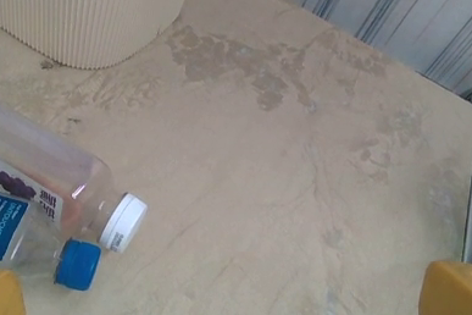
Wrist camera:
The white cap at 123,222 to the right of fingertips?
no

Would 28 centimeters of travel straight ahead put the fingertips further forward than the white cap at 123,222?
yes

